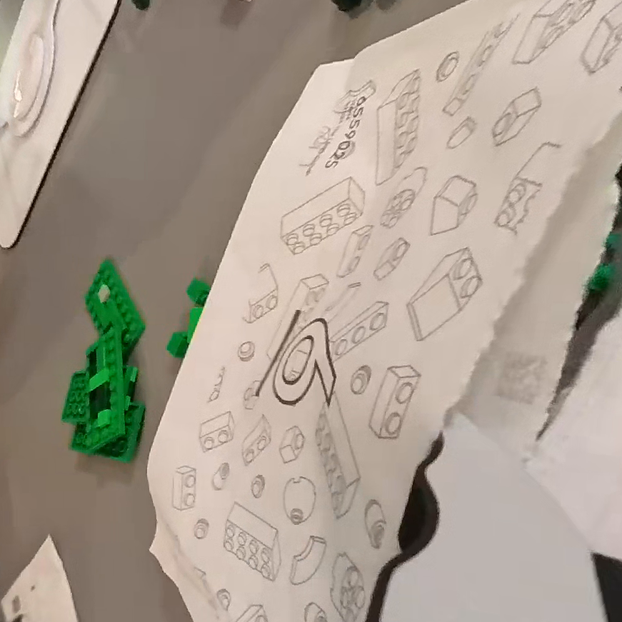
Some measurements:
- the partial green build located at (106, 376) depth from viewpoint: 293 millimeters.
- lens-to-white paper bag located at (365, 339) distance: 161 millimeters.
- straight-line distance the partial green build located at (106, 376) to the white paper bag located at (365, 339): 182 millimeters.
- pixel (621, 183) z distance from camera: 176 millimeters.
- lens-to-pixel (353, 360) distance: 162 millimeters.
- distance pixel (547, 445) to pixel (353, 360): 50 millimeters.
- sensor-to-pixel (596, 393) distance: 156 millimeters.
